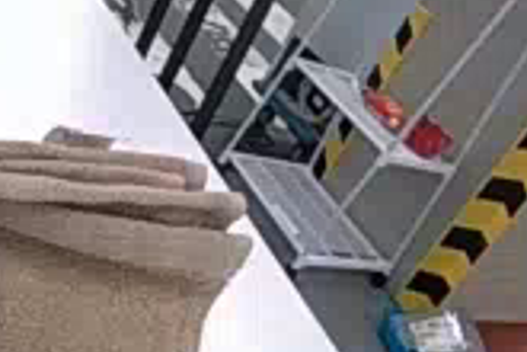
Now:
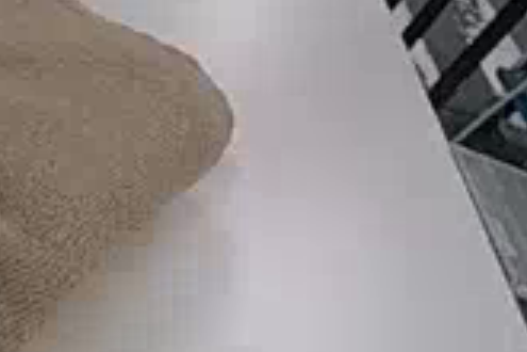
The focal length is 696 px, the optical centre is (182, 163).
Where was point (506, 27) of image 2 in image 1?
[246, 43]
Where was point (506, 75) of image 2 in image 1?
[260, 84]
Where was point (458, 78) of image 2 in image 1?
[220, 94]
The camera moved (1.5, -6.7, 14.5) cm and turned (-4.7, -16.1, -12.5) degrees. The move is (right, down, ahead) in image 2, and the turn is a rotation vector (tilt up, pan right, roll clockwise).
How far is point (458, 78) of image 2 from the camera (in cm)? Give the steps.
Match in image 1: (220, 94)
Lens distortion: small
Corrected for the turn = (220, 94) rotated by (4.7, 16.1, 12.5) degrees = (447, 63)
Parallax in y = 63 − 78 = -15 px
Pixels from centre = 63 − 163 = -100 px
Depth = (focal length × move down − pixels from centre × move ahead) ÷ parallax = (696 × (-6.7) − (-100) × 14.5) ÷ (-15) = (-4663.2 − (-1450)) ÷ (-15) = -3213.2 ÷ (-15) = 214.2 cm
